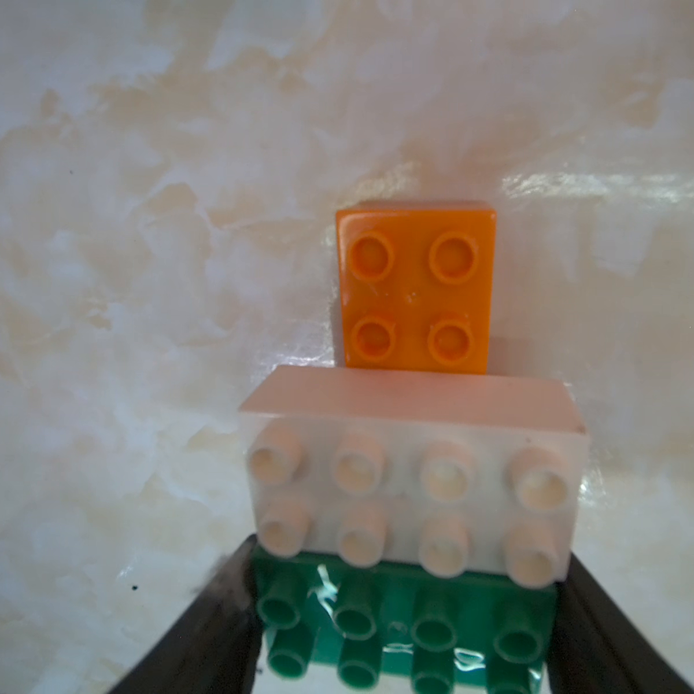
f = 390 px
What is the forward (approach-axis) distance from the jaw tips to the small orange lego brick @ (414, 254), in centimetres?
1.0
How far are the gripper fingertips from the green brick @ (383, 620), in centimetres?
1.8
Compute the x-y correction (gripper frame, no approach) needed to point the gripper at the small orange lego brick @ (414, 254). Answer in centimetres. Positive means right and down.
0.3, -6.8
